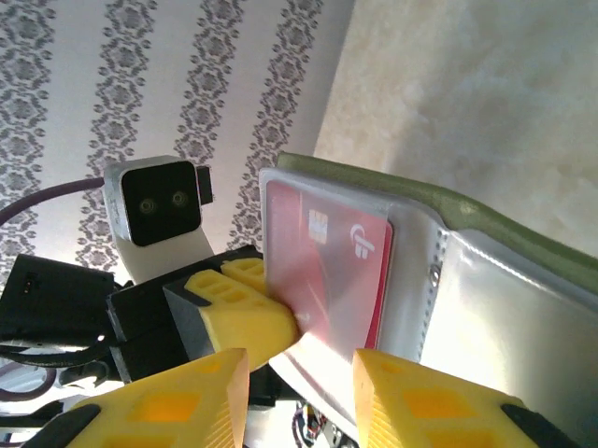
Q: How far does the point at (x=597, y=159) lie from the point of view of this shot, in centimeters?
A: 22.4 cm
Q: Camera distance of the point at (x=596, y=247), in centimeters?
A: 21.6 cm
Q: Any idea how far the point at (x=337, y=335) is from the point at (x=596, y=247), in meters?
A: 0.187 m
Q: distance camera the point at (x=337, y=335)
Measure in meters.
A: 0.130 m
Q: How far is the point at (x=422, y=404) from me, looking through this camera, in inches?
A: 2.7 in
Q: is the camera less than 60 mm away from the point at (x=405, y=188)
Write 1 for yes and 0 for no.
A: 0
